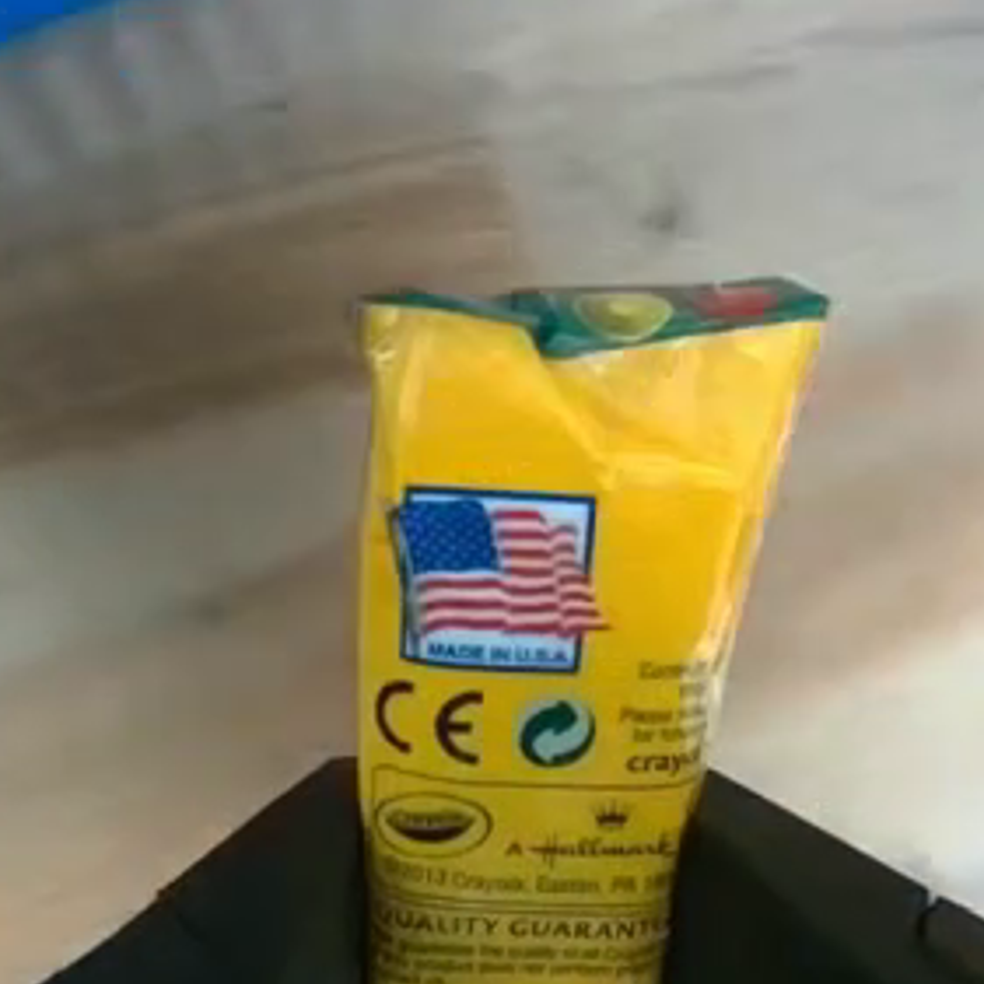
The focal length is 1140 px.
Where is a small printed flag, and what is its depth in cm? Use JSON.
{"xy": [488, 558], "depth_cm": 7.8}
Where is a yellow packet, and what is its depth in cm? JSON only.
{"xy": [583, 407], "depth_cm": 7.5}
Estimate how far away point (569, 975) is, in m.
0.09
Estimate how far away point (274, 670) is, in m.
0.13
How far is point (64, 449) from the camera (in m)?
0.12
